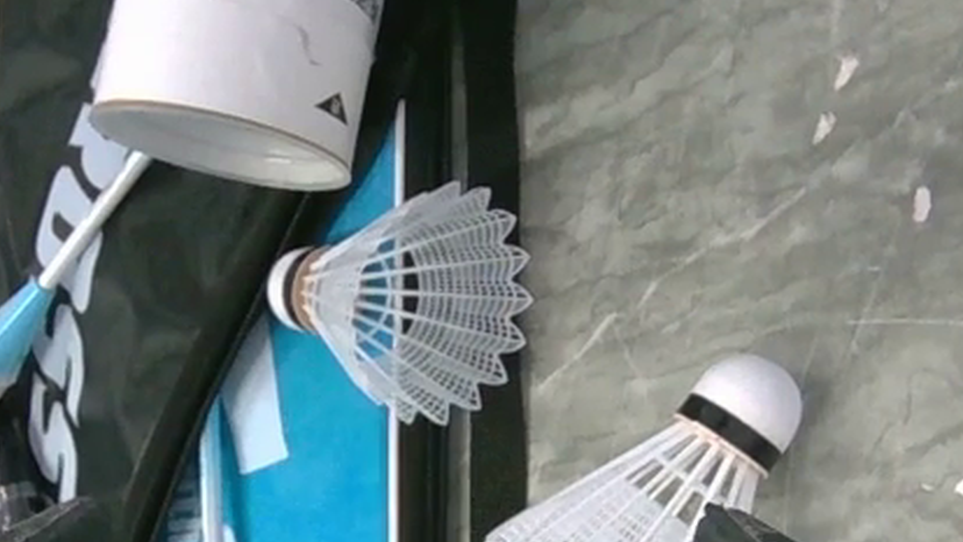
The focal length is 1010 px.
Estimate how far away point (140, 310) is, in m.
0.357
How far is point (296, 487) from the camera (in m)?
0.331
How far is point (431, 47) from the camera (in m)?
0.308
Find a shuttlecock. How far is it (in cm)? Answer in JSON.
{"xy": [405, 294], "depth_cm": 27.2}
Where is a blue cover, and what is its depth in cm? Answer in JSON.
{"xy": [310, 510], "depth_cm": 32.7}
